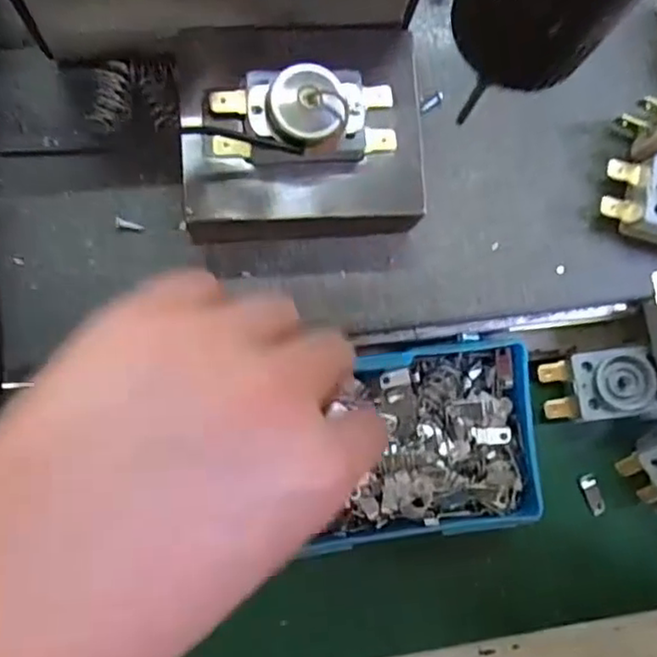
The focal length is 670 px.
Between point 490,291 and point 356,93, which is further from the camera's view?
point 490,291

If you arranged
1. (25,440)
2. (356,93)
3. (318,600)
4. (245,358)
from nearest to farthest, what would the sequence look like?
1. (25,440)
2. (245,358)
3. (356,93)
4. (318,600)

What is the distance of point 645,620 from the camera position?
27.9 cm

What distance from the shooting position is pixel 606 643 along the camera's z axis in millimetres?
275

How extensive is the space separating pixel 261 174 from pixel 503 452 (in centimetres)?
14.1

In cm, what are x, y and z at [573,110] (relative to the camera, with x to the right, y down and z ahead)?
(9.5, -8.5, 25.9)

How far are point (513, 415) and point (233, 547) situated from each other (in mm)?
146

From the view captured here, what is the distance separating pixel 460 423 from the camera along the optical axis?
10.43 inches

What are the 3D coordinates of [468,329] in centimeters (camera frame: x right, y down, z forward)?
(5.5, 0.0, 26.0)

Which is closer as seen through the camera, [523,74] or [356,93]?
[523,74]

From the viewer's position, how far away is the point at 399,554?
0.29 metres

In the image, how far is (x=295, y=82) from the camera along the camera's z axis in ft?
0.68

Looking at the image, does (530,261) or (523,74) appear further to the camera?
(530,261)

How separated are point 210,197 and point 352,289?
2.45 inches

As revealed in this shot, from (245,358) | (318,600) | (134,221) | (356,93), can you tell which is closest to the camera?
(245,358)

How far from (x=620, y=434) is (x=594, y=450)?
1.3 centimetres

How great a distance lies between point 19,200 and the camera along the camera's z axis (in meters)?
0.23

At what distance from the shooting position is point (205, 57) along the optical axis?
0.22 m

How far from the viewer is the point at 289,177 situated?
22.4 cm

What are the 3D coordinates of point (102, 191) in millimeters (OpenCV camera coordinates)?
(-82, -49, 240)

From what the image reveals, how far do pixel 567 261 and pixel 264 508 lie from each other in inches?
6.29

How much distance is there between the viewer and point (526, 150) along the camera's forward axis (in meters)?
0.26

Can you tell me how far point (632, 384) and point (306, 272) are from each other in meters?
0.14
